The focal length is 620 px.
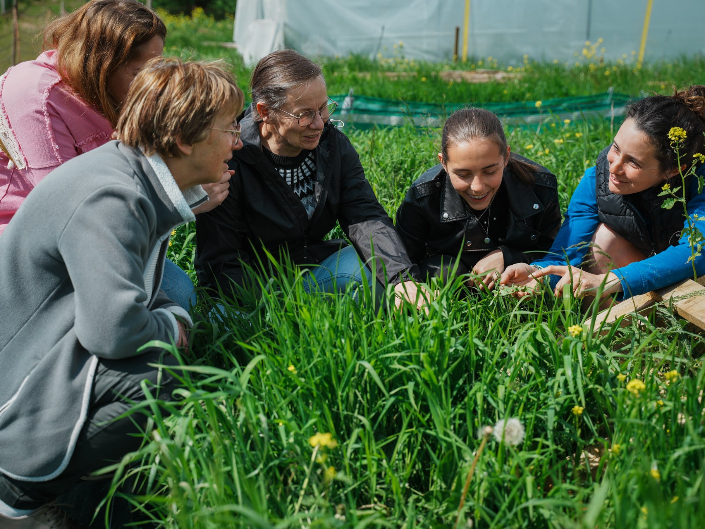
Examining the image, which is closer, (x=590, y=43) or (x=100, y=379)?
(x=100, y=379)

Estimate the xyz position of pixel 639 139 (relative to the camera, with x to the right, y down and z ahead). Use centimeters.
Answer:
(106, -46, 232)

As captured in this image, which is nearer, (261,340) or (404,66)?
(261,340)

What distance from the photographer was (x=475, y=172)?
7.80ft

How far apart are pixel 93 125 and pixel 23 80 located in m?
0.26

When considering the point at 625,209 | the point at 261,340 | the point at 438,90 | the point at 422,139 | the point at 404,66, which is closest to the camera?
the point at 261,340

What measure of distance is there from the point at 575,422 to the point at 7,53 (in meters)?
12.9

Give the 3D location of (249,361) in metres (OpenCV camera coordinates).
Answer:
(-0.32, 0.30, 1.93)

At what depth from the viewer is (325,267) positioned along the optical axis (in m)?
2.29

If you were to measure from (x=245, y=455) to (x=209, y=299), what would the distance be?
932 mm

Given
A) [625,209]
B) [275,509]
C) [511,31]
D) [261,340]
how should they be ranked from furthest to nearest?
[511,31], [625,209], [261,340], [275,509]

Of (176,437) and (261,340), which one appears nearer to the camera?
(176,437)

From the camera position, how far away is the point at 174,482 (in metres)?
1.27

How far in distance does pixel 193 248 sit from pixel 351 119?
7.05ft

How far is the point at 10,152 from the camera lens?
2061 mm

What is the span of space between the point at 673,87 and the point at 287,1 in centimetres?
810

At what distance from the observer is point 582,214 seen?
105 inches

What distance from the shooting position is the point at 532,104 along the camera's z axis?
5139mm

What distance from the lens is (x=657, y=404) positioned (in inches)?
59.0

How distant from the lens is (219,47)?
12063 millimetres

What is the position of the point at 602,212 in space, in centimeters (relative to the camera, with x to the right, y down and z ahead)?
(103, -21, 258)

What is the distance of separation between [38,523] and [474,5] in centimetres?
1021

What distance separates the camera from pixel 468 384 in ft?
5.64
